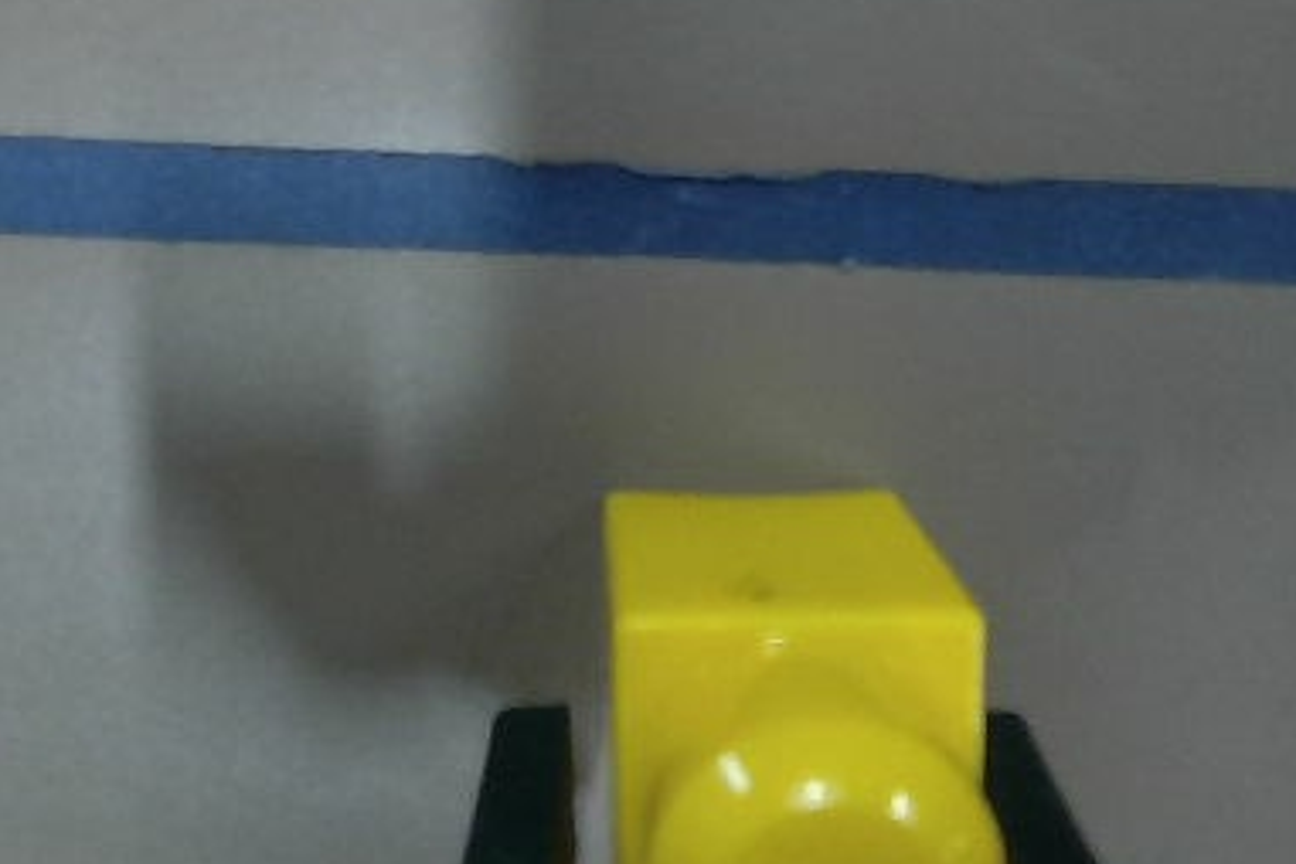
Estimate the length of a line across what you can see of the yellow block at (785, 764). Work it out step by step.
Real size ≈ 3.1 cm
Edge pixels: (618, 768), (982, 761)
Apparent size = √((982 − 618)² + (768 − 761)²) = 364 px
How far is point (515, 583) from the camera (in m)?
0.17
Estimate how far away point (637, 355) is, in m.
0.17
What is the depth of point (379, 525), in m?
0.17
